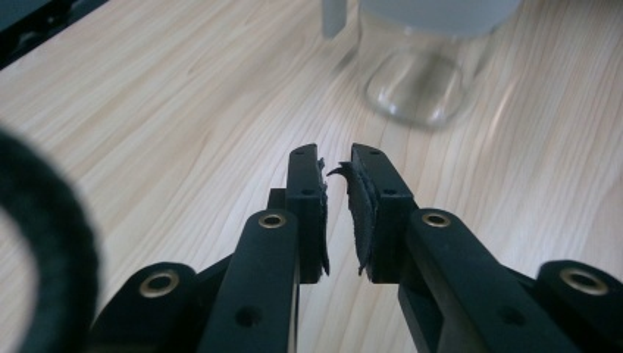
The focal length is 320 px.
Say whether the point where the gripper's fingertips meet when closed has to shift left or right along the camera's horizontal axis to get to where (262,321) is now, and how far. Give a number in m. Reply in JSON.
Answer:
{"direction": "left", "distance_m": 0.018}

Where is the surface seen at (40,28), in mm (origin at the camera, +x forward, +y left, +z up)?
(1531, 1311, 715)

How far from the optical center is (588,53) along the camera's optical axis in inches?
8.82

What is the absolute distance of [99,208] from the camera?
0.201 m

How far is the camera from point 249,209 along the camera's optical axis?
0.617 feet

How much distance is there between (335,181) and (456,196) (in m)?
0.068

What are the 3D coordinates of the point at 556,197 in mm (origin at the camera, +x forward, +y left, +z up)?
(170, -131, -11)

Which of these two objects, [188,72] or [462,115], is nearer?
[462,115]

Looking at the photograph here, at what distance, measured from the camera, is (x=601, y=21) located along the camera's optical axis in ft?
0.791

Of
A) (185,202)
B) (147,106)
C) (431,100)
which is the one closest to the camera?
(185,202)

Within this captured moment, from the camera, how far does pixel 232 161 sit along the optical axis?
21.0cm

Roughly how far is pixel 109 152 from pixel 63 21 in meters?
1.906

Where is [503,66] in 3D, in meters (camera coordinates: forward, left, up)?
(0.228, -0.138, 0.079)

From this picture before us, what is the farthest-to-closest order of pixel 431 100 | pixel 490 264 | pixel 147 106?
1. pixel 147 106
2. pixel 431 100
3. pixel 490 264

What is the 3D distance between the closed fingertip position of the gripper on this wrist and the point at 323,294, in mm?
72

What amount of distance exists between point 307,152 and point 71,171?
0.200 m

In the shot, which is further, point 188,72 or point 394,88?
point 188,72

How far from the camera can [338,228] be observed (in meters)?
0.175

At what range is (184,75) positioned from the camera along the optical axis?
0.265m

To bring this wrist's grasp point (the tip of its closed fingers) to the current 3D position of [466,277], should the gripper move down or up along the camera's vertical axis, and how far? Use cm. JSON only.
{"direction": "down", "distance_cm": 1.6}

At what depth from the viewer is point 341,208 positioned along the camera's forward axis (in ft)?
0.595

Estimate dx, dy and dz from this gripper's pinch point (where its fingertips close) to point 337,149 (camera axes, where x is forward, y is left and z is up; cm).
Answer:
(9.3, -0.6, 2.0)

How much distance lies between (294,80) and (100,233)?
6.57 inches

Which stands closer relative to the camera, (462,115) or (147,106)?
(462,115)

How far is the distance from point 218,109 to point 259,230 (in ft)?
0.612

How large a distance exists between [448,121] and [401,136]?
0.033 metres

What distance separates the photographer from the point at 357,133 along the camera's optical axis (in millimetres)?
210
